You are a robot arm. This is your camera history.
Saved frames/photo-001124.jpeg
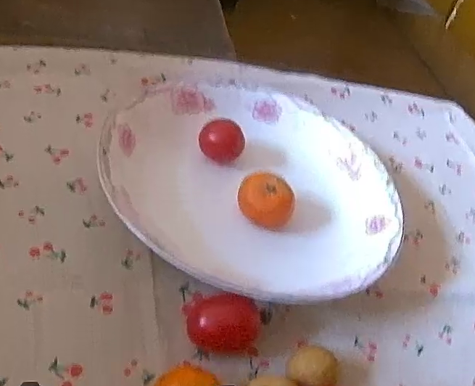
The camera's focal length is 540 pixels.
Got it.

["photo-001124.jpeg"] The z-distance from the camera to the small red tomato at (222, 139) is 0.337 meters.
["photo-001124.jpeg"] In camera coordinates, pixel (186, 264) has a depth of 0.250 meters.
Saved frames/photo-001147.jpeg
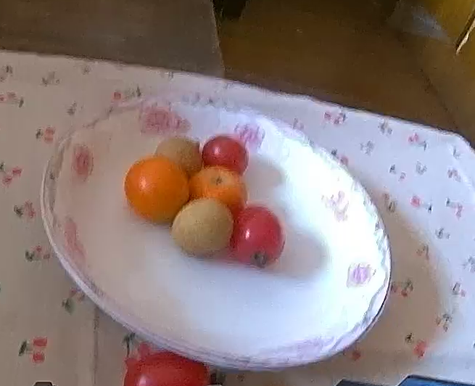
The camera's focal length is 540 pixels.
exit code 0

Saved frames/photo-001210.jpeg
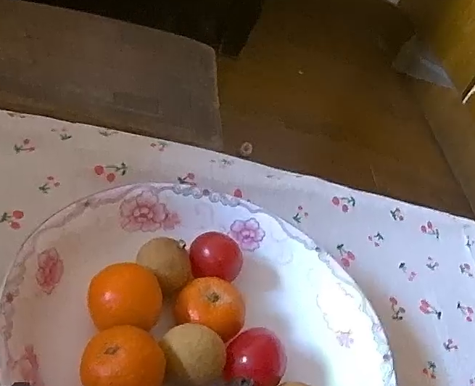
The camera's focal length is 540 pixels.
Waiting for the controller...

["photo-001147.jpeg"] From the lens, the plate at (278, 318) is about 0.265 meters away.
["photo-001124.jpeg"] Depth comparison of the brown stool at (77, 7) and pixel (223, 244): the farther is the brown stool at (77, 7).
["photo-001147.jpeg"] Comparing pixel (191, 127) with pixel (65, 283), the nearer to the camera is pixel (65, 283).
